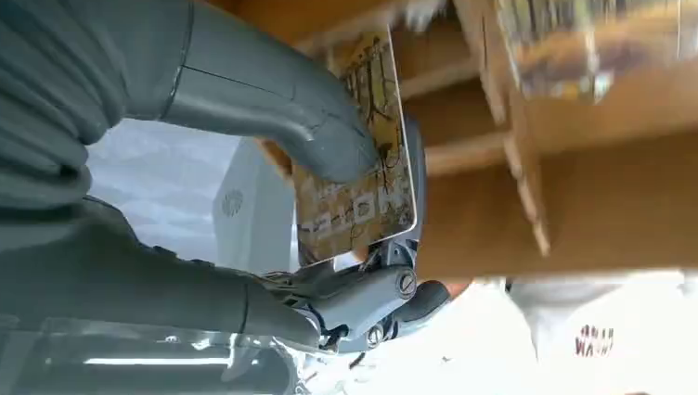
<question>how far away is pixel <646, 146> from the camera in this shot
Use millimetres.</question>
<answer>194 mm</answer>
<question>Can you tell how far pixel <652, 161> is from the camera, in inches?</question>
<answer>7.5 in</answer>
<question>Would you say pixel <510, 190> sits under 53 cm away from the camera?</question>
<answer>Yes</answer>
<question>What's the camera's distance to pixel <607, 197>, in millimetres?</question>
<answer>195 mm</answer>
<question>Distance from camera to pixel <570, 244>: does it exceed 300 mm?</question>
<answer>No</answer>
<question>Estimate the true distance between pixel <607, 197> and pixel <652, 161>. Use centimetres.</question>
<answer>2.7 cm</answer>
